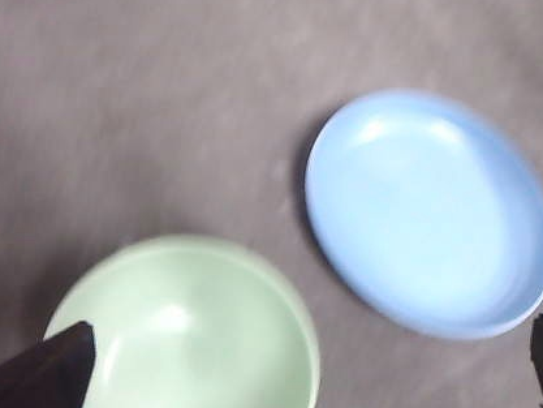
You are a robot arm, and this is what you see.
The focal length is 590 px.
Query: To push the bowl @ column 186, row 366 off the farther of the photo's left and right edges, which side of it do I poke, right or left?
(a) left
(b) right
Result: (a)
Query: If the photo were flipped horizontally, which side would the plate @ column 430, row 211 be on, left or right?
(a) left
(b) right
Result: (a)
